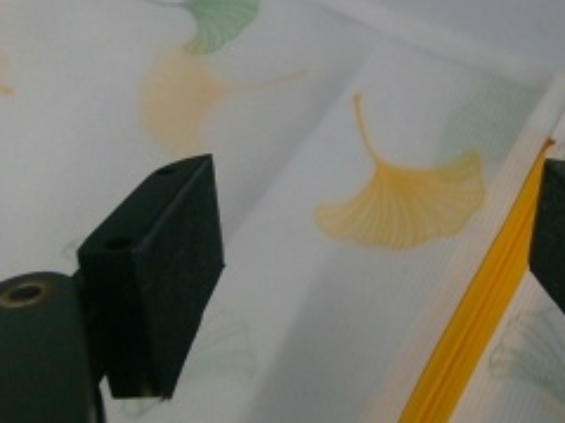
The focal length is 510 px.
1. Estimate depth: the orange zipper at x=457, y=348. Answer in a sentence.
The orange zipper at x=457, y=348 has a depth from the camera of 135 millimetres.
2. Is point x=209, y=237 nearer the camera than point x=495, y=209 is? True or false?
true
3. Depth to point x=237, y=164, please. Answer in a sentence.
Judging by eye, point x=237, y=164 is 171 millimetres from the camera.
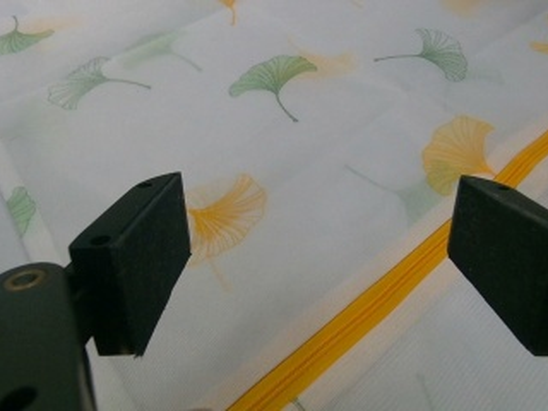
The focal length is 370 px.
4. Estimate depth: the fabric at x=321, y=249. Answer in a sentence.
The fabric at x=321, y=249 has a depth from the camera of 161 millimetres.
5. Is the zipper at x=411, y=276 nearer the camera than point x=185, y=189 is? True or false?
true
6. Depth to point x=406, y=283, please. Answer in a sentence.
Judging by eye, point x=406, y=283 is 150 millimetres from the camera.
